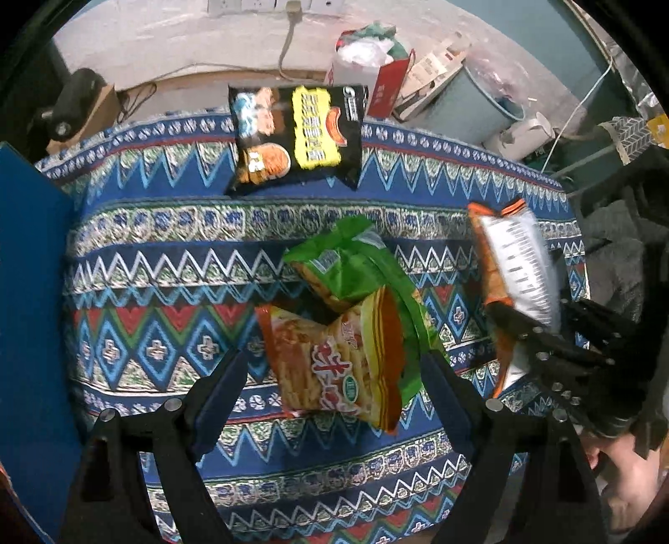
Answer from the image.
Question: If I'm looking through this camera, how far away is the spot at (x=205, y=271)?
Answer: The camera is separated from the spot at (x=205, y=271) by 15.7 cm.

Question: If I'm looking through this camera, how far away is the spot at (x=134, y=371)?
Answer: The camera is separated from the spot at (x=134, y=371) by 12.4 cm.

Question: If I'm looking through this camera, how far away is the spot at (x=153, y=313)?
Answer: The camera is separated from the spot at (x=153, y=313) by 13.7 cm.

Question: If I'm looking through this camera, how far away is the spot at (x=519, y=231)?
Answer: The camera is separated from the spot at (x=519, y=231) by 14.2 cm.

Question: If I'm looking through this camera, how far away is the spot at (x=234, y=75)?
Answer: The camera is separated from the spot at (x=234, y=75) by 54.5 cm.

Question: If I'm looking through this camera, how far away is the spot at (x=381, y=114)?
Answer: The camera is separated from the spot at (x=381, y=114) by 58.1 cm.

